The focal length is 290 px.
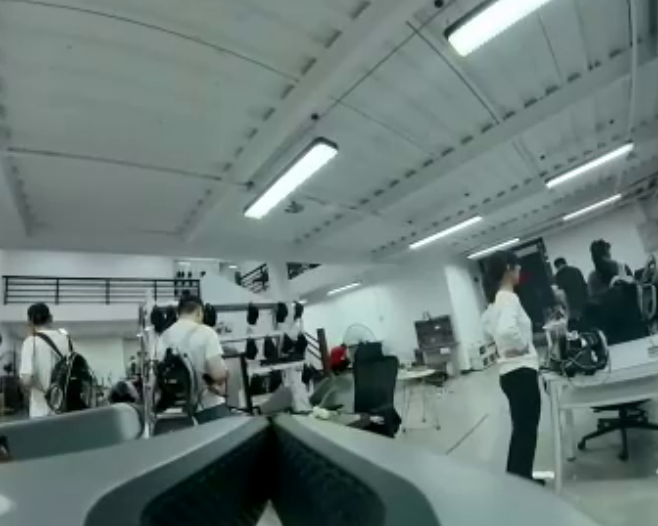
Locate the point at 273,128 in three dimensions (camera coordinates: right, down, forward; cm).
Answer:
(-37.1, -96.2, 196.1)

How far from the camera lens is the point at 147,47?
118.7 cm

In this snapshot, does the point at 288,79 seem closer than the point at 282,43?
No

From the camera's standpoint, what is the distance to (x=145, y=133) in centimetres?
177.7

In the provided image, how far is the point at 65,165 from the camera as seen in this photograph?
1.719 meters

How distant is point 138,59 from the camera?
1.228 metres

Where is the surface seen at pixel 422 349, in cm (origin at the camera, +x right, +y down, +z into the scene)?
(163.3, 147.0, 501.3)

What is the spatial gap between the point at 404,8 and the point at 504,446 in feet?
10.162

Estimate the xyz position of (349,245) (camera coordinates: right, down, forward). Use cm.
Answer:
(34.9, -29.6, 499.4)

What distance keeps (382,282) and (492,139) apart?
10.411 ft

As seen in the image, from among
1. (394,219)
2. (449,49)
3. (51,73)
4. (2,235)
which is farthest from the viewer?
(394,219)

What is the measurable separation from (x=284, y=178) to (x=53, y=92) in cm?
168.6

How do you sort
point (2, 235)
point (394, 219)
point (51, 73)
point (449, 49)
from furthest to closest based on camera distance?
point (394, 219)
point (2, 235)
point (449, 49)
point (51, 73)

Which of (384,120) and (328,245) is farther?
(328,245)

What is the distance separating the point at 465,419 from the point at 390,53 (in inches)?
138.21

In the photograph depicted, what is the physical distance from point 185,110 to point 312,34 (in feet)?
3.128

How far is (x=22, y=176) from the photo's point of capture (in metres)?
1.610

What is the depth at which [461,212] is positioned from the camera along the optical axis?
4540mm

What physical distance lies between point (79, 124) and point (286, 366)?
3118 millimetres

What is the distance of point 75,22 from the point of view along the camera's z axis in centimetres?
86.8

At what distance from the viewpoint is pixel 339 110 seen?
211.1 centimetres

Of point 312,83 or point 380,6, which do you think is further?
point 312,83

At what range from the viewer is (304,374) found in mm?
3511
